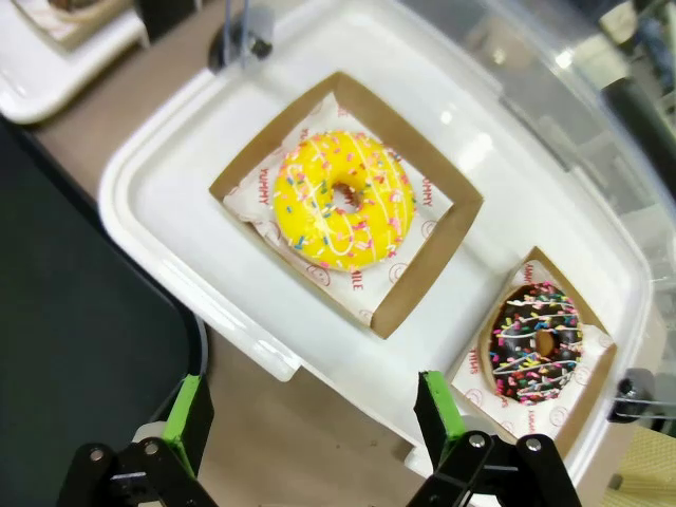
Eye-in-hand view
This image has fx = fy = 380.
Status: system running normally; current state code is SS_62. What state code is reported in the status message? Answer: SS_62
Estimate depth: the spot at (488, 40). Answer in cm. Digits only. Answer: 27.6
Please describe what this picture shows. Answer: The picture shows two decorated donuts in paper-lined cardboard boxes on a white tray, with the black and green fingers of a gripper at the lower edge.
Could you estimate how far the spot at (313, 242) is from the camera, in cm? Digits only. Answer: 22.4
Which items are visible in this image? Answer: Two donuts, cardboard boxes, printed paper liners, a white tray, a transparent cover and gripper fingers are visible.
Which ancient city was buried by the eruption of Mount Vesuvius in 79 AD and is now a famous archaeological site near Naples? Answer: Pompeii
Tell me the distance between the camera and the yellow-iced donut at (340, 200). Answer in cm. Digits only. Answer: 24.9
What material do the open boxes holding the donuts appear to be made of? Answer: Brown cardboard
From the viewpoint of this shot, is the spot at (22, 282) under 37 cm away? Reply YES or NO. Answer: YES.
